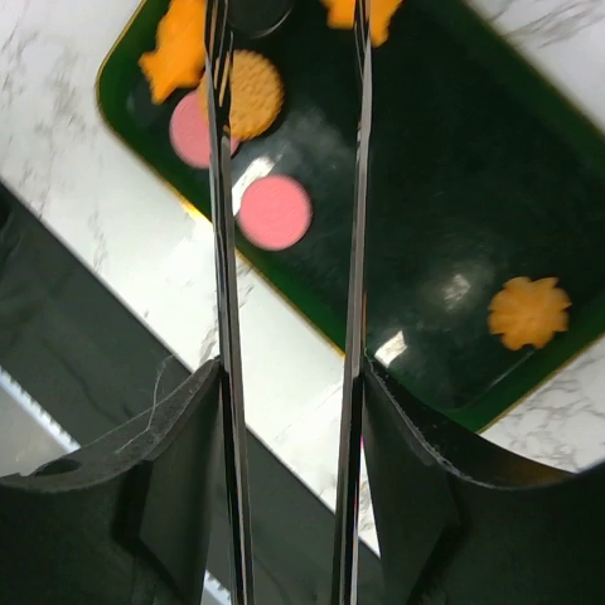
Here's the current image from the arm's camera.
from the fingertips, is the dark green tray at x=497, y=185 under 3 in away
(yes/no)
no

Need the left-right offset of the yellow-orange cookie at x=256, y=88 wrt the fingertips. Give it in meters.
Probably 0.020 m left.

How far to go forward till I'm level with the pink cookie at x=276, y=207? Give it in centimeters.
That'd be 15.7 cm.

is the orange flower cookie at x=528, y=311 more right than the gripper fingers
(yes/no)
yes

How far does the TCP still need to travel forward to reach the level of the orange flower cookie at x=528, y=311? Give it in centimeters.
About 9.4 cm.

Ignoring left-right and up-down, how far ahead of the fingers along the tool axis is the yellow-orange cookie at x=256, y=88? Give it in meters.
0.194 m.

